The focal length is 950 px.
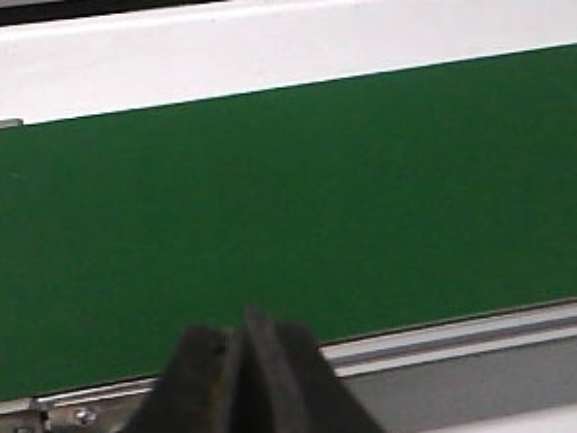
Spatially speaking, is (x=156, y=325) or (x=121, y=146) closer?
(x=156, y=325)

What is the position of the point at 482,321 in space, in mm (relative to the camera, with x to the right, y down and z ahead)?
(72, 39, 364)

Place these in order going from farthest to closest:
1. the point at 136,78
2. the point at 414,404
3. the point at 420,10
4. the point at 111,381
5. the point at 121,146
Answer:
1. the point at 420,10
2. the point at 136,78
3. the point at 121,146
4. the point at 414,404
5. the point at 111,381

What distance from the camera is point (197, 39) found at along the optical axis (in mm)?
595

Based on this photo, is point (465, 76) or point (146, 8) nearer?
point (465, 76)

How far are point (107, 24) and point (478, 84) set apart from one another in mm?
261

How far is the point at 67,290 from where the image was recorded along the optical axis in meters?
0.369

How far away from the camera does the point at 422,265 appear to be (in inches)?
14.98

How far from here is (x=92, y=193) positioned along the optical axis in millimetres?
405

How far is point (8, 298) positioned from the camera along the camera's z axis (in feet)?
1.200

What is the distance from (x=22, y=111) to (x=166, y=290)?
0.735ft

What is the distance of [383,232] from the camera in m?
0.393

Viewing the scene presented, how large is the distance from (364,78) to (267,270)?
0.130m

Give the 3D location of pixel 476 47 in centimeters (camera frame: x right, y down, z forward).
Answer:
(11.6, -10.4, 58.9)

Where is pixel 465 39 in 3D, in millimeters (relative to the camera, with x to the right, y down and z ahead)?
(110, -110, 595)

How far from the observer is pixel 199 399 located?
0.097m

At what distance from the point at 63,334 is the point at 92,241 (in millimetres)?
47

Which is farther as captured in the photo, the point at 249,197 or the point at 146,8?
the point at 146,8

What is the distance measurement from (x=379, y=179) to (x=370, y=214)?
0.021 metres

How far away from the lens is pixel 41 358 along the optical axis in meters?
0.347

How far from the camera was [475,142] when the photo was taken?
430 mm

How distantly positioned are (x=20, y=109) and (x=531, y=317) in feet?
1.053

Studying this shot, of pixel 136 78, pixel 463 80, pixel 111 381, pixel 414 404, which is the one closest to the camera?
pixel 111 381
